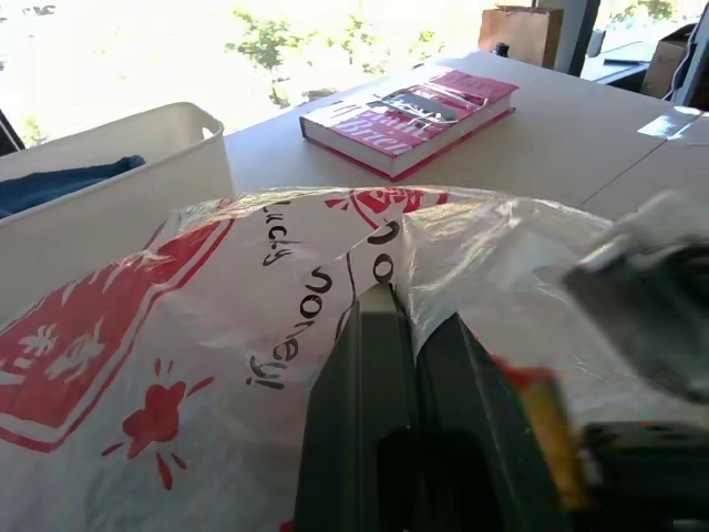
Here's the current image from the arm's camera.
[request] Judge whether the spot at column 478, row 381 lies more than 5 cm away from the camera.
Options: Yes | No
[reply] Yes
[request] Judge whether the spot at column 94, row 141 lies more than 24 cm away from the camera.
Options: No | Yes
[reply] Yes
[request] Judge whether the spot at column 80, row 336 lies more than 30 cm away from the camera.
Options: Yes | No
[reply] No
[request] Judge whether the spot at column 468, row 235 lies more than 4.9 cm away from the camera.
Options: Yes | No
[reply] Yes
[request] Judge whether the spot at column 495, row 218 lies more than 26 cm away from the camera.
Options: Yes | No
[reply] No
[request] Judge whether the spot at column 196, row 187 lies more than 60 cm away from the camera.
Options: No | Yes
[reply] No
